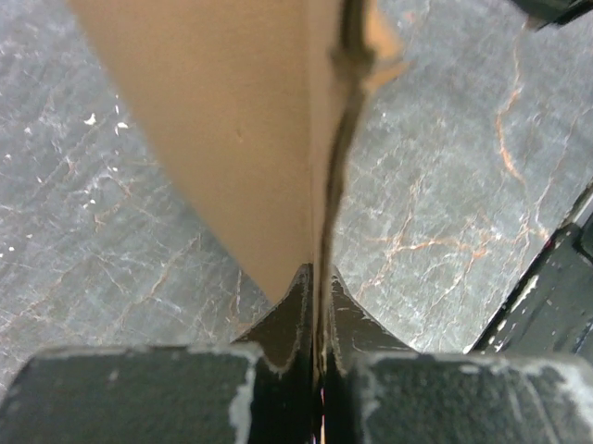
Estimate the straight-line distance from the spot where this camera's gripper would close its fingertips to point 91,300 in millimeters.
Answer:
208

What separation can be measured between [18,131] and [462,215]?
377 mm

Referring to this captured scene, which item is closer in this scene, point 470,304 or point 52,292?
point 52,292

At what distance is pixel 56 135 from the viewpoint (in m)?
0.334

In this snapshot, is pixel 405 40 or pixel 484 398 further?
pixel 405 40

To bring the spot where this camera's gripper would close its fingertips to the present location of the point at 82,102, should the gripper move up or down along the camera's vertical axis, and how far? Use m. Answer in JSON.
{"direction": "up", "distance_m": 0.120}

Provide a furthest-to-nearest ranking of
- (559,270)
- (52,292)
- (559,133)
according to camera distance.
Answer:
(559,133) → (559,270) → (52,292)

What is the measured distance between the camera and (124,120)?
347 mm

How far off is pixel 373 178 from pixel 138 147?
20.1cm

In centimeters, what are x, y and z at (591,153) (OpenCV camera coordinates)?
(31.6, -7.4, 40.4)

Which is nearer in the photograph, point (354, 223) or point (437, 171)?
point (354, 223)

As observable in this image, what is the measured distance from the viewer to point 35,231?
301 millimetres

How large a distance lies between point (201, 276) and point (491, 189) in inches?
10.74

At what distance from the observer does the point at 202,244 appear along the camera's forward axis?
1.025ft

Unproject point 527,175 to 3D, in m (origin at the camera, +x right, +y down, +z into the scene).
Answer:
(0.229, -0.046, 0.380)

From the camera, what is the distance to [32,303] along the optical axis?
282 mm

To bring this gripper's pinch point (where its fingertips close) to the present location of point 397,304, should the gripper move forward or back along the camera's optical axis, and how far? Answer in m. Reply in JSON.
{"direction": "forward", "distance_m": 0.163}

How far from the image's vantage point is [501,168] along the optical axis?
1.245 ft

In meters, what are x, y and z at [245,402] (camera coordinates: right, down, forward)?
(-0.004, 0.015, 0.032)

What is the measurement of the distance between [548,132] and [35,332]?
489 millimetres

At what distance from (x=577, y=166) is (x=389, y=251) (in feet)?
0.780

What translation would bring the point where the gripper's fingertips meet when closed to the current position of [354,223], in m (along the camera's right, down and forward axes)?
(0.041, -0.018, 0.186)

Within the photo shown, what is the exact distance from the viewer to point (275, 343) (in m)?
0.080

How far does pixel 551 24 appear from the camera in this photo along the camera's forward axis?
0.831 ft

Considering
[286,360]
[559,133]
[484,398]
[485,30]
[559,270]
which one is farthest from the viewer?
[485,30]

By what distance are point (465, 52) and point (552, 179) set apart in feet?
0.565

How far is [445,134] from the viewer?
38.6 cm
